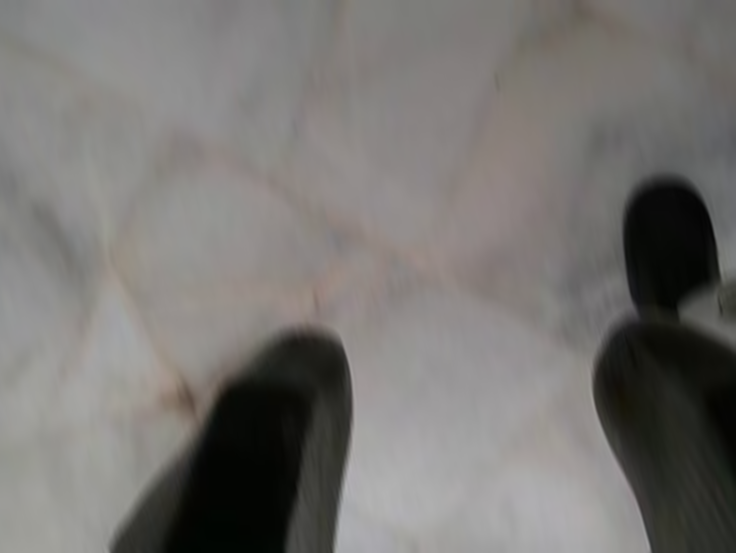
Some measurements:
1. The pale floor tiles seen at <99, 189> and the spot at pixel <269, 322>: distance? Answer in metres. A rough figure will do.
Around 0.21 m.
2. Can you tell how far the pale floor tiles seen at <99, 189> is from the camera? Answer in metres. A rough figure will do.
Somewhere near 0.73 m.
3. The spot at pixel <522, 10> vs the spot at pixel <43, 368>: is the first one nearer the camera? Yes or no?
Yes.
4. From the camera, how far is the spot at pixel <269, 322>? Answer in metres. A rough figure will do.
0.71 m or so.
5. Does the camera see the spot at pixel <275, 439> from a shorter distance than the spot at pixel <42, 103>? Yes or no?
Yes.
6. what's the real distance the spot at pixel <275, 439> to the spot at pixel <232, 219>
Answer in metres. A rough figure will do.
Somewhere around 0.65 m.
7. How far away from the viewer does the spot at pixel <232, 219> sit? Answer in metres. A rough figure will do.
Somewhere near 0.70 m.
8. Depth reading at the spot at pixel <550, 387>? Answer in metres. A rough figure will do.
0.65 m, roughly.
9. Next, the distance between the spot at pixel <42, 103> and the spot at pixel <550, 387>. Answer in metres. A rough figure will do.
It comes to 0.54 m.
